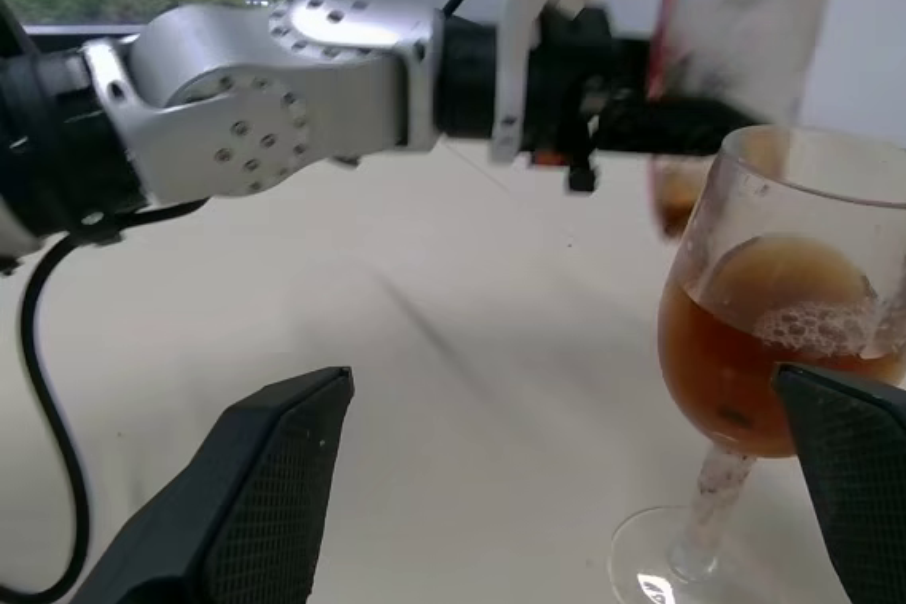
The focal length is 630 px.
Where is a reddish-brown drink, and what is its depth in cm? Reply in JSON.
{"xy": [784, 298], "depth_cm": 15.9}
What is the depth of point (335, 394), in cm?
9.6
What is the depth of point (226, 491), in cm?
6.4
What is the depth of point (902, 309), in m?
0.159
